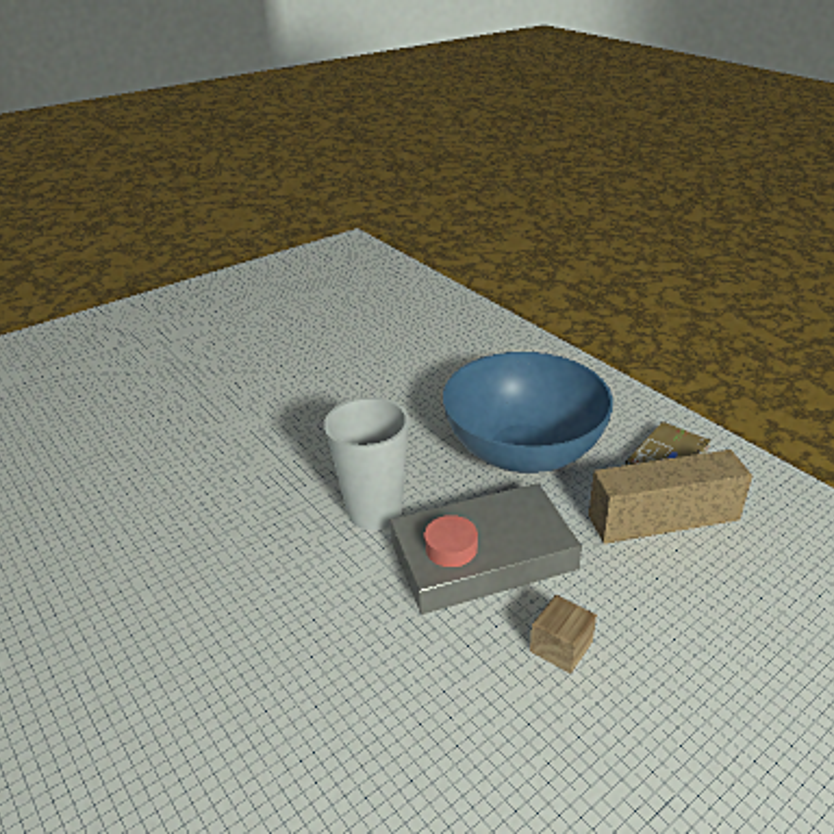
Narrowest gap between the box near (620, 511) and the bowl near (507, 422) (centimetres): 3 cm
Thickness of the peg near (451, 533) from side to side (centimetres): 4 cm
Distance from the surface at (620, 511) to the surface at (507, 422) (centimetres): 18 cm
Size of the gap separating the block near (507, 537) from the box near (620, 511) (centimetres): 3 cm
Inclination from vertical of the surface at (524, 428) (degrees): 87°
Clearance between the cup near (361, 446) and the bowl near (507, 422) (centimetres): 5 cm
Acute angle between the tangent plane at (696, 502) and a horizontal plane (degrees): 90°
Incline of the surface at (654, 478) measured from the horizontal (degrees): 1°
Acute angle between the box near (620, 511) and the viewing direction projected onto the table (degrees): 81°
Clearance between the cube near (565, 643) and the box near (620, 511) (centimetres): 9 cm
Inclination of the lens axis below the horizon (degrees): 36°
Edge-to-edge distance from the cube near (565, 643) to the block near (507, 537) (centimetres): 4 cm
